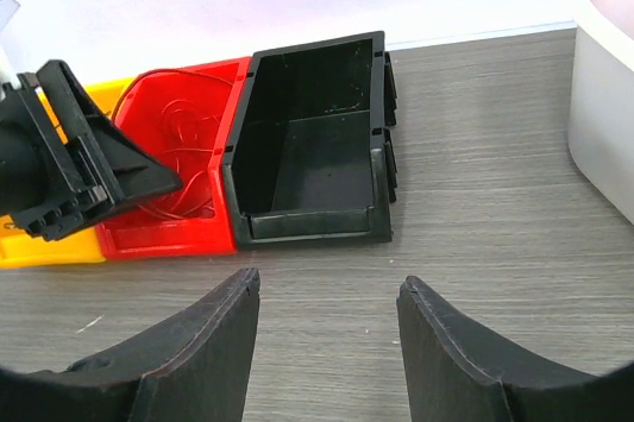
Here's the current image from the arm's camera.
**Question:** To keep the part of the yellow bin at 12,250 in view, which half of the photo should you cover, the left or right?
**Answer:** right

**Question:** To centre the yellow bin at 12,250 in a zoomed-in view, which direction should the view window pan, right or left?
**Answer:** left

